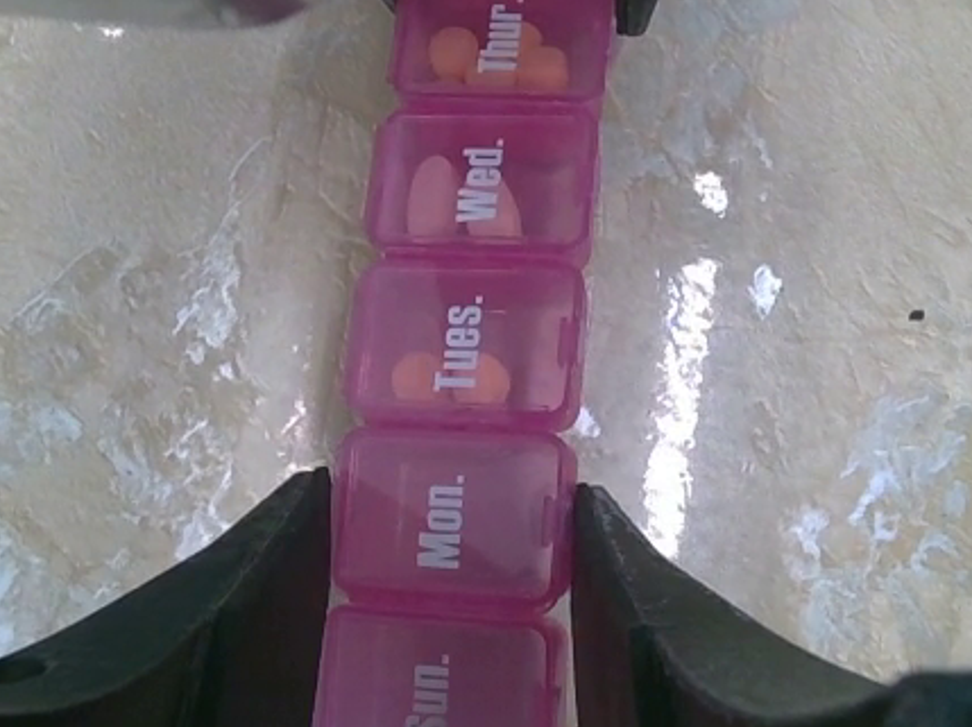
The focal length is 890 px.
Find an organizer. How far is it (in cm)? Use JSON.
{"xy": [442, 671], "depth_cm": 13.6}
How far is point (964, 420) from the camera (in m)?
0.18
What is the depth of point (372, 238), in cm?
15.4
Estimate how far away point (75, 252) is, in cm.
17.5
